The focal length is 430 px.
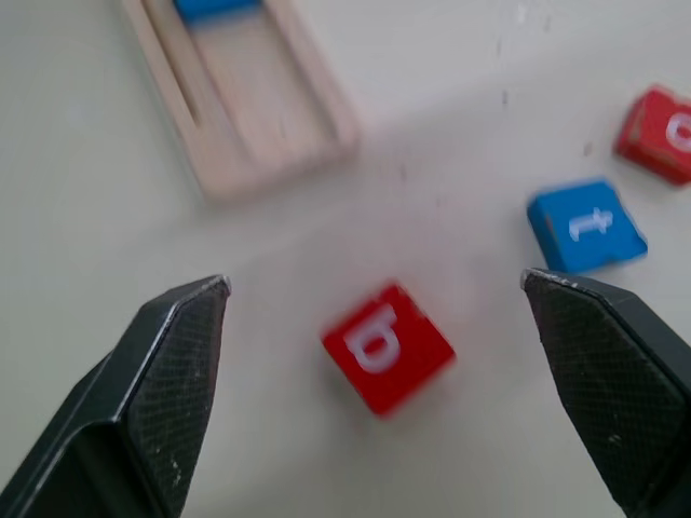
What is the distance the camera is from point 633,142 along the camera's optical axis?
149 millimetres

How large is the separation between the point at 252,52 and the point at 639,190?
14.7 cm

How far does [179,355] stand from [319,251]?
2.76 inches

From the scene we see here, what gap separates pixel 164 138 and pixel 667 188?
0.177 m

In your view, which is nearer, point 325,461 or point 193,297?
point 193,297

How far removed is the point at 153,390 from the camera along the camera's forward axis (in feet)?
0.208

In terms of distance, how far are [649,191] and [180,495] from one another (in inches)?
6.59

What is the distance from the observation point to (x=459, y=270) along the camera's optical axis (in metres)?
0.134

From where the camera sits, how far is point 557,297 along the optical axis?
88 millimetres

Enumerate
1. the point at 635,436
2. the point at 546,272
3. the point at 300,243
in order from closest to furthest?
the point at 635,436 < the point at 546,272 < the point at 300,243

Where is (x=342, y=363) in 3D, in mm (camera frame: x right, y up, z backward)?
(1, -29, -119)

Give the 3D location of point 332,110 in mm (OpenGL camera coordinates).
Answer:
(-3, 53, -152)

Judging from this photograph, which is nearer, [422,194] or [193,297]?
[193,297]

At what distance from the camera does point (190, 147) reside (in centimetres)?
14.6

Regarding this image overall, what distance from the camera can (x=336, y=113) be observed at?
15.2cm

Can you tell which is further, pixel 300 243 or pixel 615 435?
pixel 300 243

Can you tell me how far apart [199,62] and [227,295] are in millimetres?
99

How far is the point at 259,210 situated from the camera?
0.141 metres

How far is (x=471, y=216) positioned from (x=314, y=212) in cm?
5.2

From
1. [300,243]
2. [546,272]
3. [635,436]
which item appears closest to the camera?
[635,436]

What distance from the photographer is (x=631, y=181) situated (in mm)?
149

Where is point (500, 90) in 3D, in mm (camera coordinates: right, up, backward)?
(60, 63, -158)

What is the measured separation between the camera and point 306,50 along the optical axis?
158 millimetres
